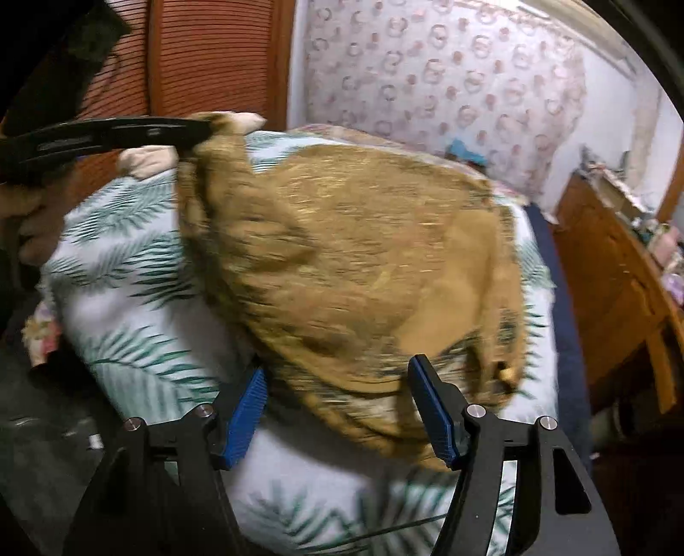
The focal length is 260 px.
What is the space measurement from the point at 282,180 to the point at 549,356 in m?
0.33

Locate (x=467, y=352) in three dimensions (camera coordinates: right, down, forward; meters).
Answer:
(0.071, 0.032, 0.132)

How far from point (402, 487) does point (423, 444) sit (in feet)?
0.12

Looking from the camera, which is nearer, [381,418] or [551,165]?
[381,418]

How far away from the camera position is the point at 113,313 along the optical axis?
17.1cm

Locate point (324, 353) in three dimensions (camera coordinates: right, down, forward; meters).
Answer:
(-0.007, 0.027, 0.118)

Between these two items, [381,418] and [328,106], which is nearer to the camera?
[381,418]

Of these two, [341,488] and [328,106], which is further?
[328,106]

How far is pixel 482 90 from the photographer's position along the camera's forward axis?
129.2cm

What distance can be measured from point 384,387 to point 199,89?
1.23 m

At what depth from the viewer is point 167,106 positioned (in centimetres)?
65.0

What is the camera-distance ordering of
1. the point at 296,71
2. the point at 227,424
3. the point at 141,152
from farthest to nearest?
the point at 296,71 → the point at 141,152 → the point at 227,424

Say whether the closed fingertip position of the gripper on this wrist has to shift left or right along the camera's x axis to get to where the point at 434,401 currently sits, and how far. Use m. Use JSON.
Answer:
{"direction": "right", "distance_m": 0.033}

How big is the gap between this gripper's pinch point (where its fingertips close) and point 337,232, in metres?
0.12

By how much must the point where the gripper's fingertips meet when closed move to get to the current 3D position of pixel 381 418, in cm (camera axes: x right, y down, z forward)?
(1.8, 1.9, -2.2)

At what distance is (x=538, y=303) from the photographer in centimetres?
21.0

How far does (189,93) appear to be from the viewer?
2.303 feet

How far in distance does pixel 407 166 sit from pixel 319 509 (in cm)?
36.1

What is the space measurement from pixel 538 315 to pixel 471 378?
0.467 ft

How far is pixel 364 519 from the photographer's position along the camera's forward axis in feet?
0.33

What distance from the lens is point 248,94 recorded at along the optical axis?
3.232 ft

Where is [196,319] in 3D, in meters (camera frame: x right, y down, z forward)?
(-0.109, 0.020, 0.182)

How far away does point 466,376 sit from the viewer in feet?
0.41

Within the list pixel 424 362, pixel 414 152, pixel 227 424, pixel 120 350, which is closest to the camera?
pixel 227 424

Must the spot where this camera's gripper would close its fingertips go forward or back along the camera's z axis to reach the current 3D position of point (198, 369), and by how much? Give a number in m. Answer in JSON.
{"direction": "forward", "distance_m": 0.027}

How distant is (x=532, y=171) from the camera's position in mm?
1480

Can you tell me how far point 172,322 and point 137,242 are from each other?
14.8 centimetres
